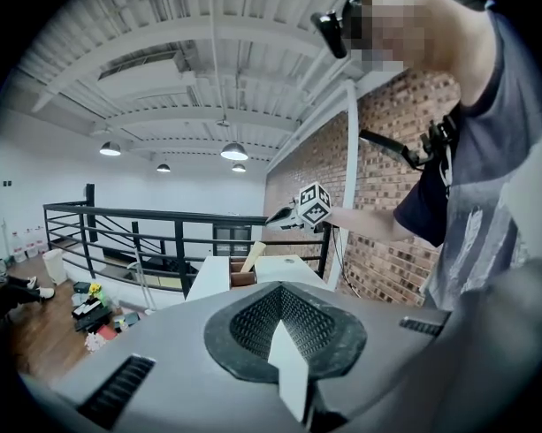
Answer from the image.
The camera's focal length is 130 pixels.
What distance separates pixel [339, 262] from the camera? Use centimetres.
It's about 115 centimetres away.

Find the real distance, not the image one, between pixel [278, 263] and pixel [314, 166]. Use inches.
70 inches

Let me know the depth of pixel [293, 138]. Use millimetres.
About 2518 millimetres from the camera.

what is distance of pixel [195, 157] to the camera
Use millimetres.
Pixel [195, 157] sits about 5077 millimetres away.

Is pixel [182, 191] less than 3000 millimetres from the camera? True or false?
False.

